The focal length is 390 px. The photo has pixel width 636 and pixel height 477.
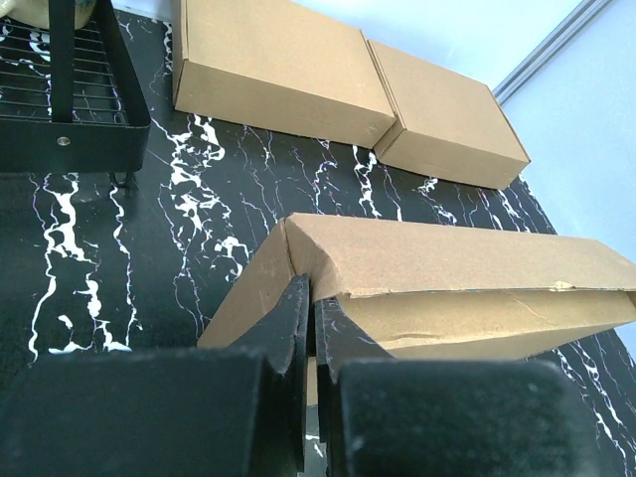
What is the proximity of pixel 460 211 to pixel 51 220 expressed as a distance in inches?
19.23

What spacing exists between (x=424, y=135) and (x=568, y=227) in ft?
1.31

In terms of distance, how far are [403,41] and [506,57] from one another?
0.789ft

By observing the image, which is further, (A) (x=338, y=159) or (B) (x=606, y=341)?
(B) (x=606, y=341)

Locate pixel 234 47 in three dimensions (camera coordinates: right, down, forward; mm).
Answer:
(-91, -207, 409)

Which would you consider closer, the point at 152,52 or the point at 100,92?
the point at 100,92

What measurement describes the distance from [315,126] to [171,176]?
0.19 m

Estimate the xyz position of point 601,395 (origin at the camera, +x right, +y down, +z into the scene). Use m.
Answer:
(0.364, 0.197, 0.494)

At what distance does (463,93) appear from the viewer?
24.28 inches

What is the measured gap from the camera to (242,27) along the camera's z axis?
43.4 cm

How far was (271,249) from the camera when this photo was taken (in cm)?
16.9

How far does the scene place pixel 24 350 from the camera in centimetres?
25.0

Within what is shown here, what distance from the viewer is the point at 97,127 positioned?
0.28 meters

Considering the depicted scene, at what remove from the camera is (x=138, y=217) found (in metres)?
0.33

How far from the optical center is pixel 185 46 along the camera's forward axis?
0.38 meters

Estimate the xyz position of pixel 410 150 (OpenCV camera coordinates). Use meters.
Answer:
(0.122, -0.122, 0.516)

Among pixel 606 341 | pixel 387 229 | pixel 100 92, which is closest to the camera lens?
pixel 387 229

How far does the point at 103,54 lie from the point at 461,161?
463 millimetres

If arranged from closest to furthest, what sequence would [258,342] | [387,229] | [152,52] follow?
1. [258,342]
2. [387,229]
3. [152,52]

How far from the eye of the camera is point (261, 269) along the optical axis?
176 millimetres

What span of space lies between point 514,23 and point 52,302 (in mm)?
788

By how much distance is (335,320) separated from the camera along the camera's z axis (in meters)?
0.11
